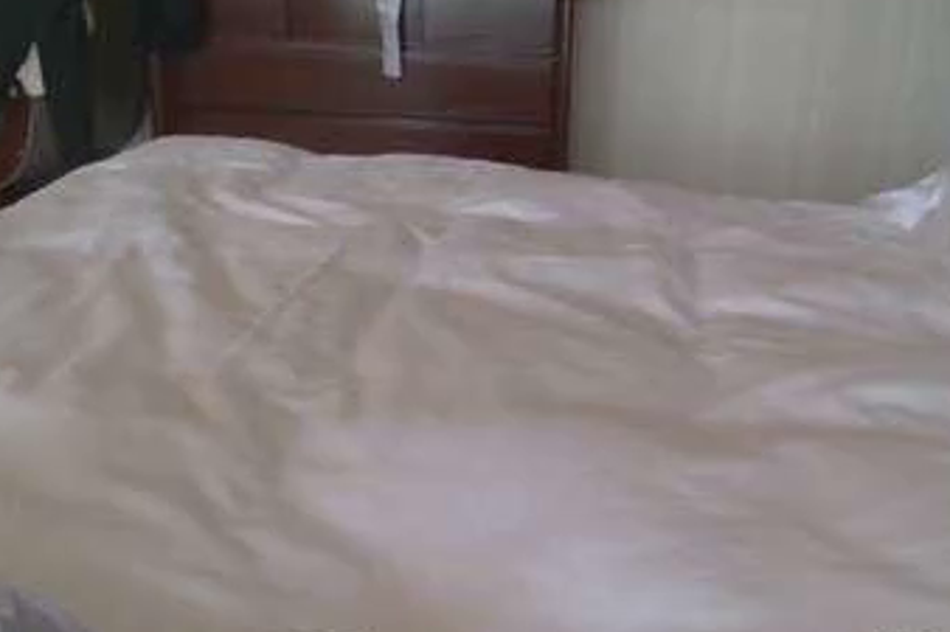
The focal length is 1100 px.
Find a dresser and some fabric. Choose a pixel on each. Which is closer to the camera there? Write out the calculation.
Dresser: pixel (285, 71), depth ≈ 300.2 cm
Fabric: pixel (622, 456), depth ≈ 69.7 cm
Compare the depths: 69.7 < 300.2
Closer to the camera: fabric
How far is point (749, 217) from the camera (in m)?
1.500
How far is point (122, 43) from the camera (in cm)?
287.6
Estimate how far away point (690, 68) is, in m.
3.415
